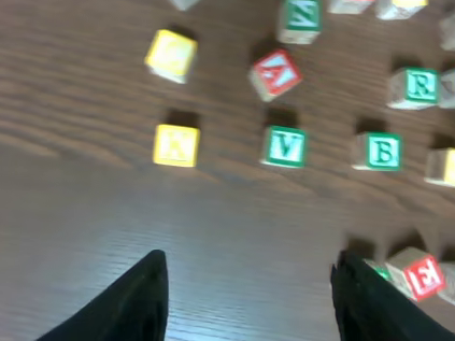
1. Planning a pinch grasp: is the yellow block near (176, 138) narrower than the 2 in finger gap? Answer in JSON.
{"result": true}
